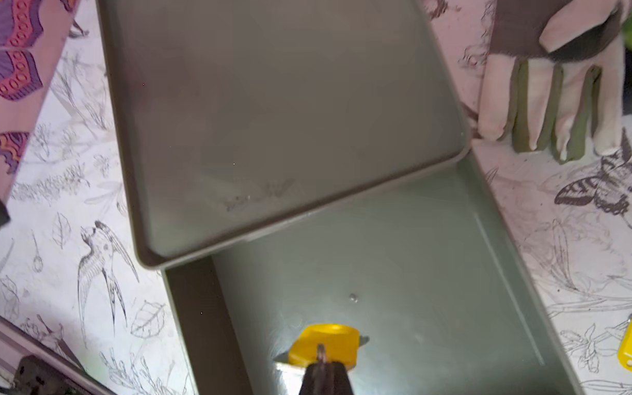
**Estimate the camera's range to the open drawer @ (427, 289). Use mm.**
227 mm

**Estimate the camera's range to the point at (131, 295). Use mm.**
472 mm

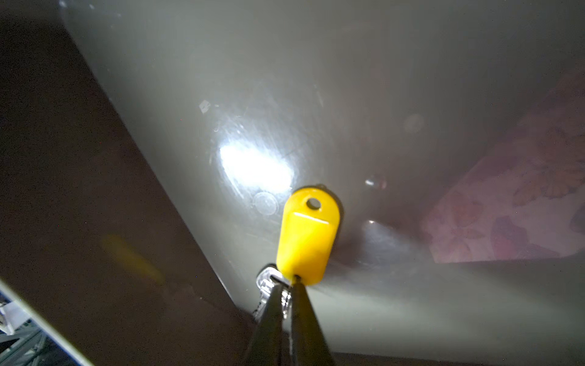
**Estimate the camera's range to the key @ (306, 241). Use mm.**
86 mm

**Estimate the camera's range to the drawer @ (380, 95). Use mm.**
60 mm

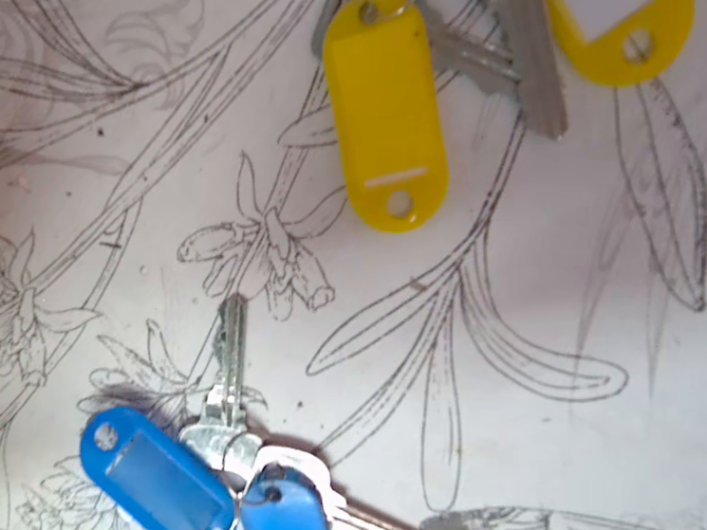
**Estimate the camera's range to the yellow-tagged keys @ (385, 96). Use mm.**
151 mm

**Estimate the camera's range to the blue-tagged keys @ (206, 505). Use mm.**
163 mm

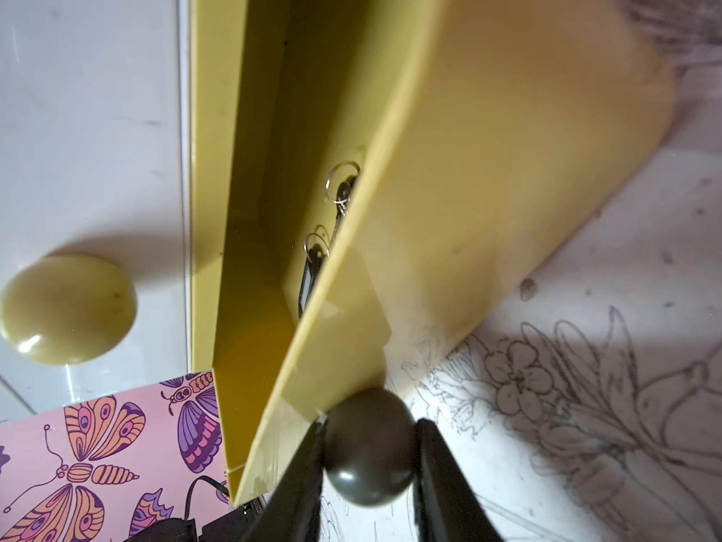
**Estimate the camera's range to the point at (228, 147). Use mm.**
84 mm

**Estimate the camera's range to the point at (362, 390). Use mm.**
96 mm

